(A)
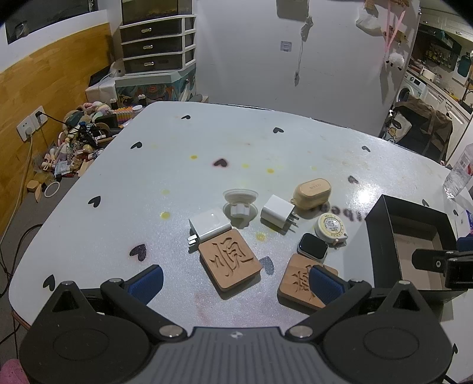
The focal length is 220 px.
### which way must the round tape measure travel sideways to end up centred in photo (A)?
Left

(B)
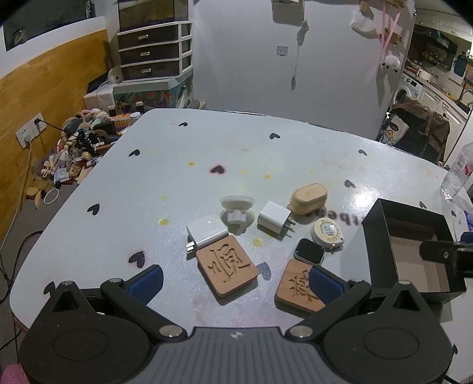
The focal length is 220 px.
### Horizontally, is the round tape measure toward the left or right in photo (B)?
Right

